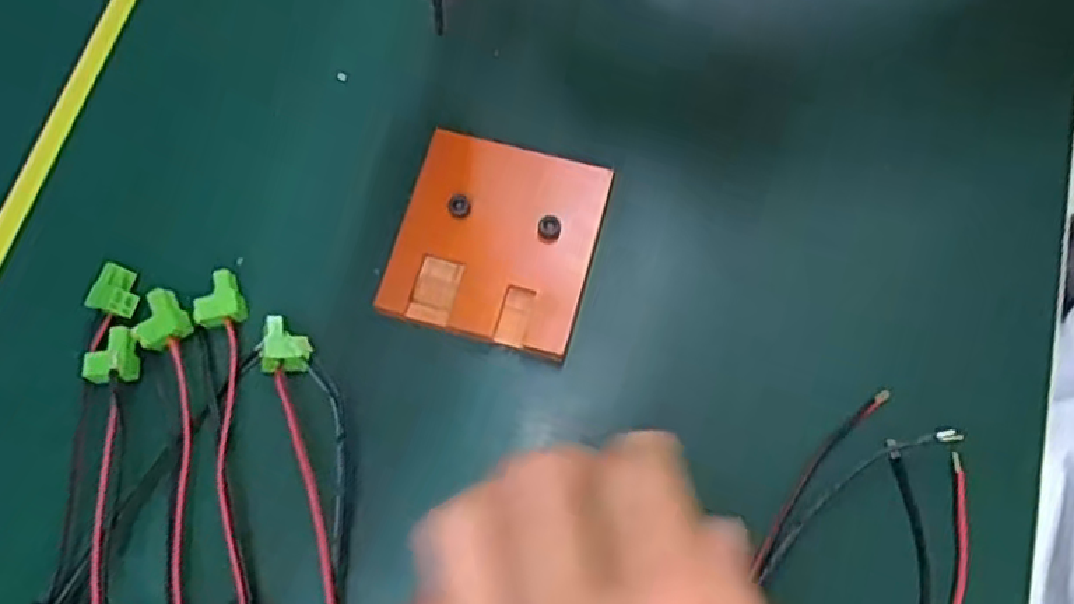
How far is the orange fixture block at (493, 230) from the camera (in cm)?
32.3
